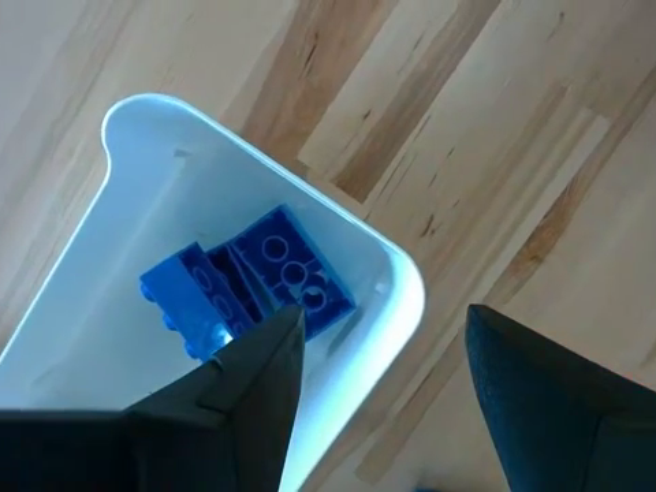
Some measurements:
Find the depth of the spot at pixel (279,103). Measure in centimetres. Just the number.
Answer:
23.3
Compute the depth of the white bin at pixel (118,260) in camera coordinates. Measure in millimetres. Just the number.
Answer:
248
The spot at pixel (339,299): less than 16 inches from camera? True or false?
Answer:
True.
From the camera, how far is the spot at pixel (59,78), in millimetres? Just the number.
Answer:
235
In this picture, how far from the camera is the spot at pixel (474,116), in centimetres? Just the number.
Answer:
23.0
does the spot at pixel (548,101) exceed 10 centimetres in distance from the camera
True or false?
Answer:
True.
